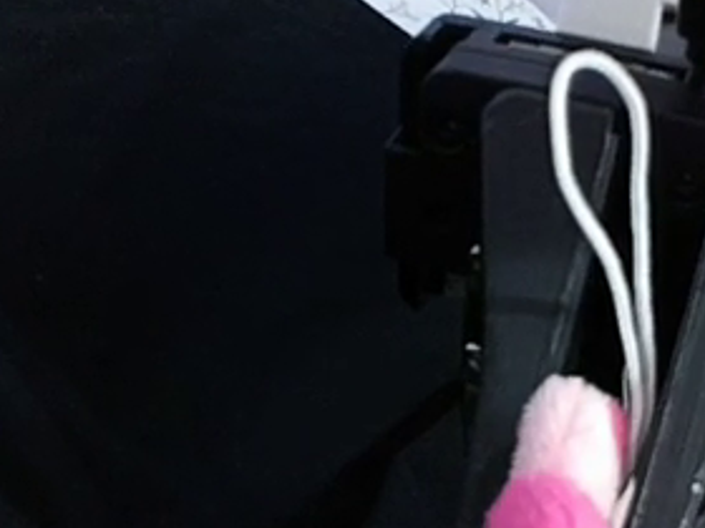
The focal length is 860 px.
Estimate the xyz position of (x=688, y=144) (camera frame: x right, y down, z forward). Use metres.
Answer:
(0.050, -0.019, 0.121)

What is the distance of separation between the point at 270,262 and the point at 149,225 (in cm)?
5.0

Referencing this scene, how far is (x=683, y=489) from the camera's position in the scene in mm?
91

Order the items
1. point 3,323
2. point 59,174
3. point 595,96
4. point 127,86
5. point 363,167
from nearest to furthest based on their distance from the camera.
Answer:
point 595,96 → point 3,323 → point 59,174 → point 127,86 → point 363,167

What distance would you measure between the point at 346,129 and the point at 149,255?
14.6cm

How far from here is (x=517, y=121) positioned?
0.122 meters

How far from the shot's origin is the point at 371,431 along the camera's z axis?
30.4 cm

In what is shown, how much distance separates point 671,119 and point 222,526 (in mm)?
186

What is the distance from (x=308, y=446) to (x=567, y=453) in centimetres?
21.2

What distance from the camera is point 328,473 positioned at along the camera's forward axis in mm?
283

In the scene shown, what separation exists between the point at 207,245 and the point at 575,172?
22.0 centimetres

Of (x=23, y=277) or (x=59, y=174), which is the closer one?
(x=23, y=277)

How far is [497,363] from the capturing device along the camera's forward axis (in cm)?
10.3

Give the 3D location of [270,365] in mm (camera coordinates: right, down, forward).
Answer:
(-29, 35, 301)

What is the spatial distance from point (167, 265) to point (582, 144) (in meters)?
0.211

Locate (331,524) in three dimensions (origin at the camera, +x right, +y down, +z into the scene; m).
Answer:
(-0.008, 0.084, 0.269)

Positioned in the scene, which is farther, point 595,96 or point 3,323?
point 3,323

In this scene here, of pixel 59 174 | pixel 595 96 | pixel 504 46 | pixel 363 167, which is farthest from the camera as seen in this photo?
pixel 363 167

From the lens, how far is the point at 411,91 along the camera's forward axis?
0.492 ft

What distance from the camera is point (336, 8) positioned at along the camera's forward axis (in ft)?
1.617

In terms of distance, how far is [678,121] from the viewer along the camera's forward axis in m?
0.120

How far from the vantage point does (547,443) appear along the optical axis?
0.275ft

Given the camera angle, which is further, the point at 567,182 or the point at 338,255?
the point at 338,255
